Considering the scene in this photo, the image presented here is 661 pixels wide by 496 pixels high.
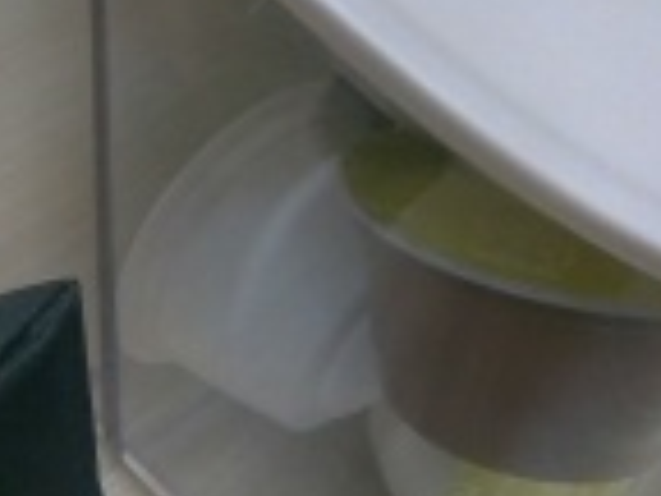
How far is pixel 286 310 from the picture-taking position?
0.14 m

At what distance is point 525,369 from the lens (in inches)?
4.06

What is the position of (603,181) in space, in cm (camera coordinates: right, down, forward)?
(1.9, -0.4, 6.7)

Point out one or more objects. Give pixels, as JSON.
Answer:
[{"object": "clear container", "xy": [319, 479]}]

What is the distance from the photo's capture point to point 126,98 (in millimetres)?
114

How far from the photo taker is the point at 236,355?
0.14m

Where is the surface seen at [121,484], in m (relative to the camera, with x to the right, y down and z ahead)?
(-0.037, 0.042, 0.177)

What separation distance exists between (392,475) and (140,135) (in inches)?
2.86

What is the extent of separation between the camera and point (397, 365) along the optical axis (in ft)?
0.39

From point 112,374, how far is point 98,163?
4.7 centimetres

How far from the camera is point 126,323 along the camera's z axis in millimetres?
147

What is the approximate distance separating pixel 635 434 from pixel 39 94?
0.278 feet

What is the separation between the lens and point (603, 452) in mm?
111

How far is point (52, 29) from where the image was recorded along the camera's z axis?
11.9 cm
